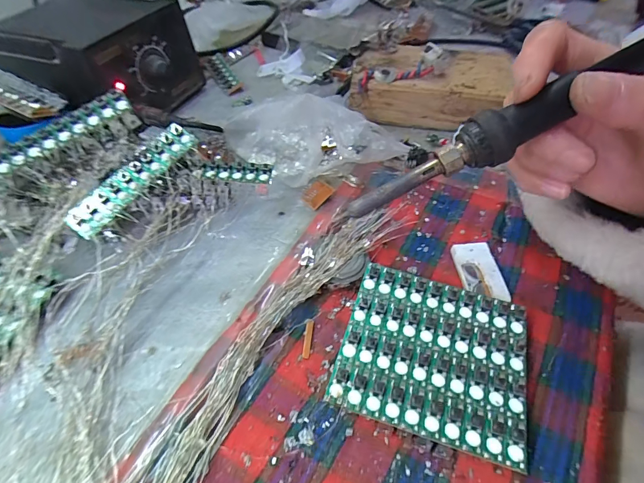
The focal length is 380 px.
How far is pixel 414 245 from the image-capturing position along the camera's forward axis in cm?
26.8

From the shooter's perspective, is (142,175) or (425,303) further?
(142,175)

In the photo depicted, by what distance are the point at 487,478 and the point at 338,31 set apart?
1.502 ft

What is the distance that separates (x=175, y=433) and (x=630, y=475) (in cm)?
28.3

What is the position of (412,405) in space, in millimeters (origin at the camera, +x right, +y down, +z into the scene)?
(44, 81, 186)

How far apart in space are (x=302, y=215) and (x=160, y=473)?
18.0 cm

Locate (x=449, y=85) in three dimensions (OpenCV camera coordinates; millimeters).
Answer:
(113, -138, 335)

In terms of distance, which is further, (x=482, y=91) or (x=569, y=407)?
(x=482, y=91)

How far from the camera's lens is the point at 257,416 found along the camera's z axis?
195 millimetres

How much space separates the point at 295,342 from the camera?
221 millimetres

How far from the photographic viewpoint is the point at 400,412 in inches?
7.24

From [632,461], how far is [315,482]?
0.730 feet

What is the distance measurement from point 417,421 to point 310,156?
21.7cm

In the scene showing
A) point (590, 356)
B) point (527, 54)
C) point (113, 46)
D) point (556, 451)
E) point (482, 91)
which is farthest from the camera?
point (482, 91)

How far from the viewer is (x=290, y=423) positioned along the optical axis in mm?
194

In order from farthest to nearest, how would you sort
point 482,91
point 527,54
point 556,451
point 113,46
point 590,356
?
point 482,91 > point 113,46 > point 590,356 > point 556,451 > point 527,54

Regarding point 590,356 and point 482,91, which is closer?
point 590,356

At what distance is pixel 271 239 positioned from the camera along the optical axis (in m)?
0.273

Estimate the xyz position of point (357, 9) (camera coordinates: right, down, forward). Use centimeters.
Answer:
(4.8, -31.2, 51.1)

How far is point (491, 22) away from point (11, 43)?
528 mm

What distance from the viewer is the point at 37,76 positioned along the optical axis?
32.9 cm

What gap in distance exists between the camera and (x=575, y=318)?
9.09 inches

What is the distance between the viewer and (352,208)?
0.556ft
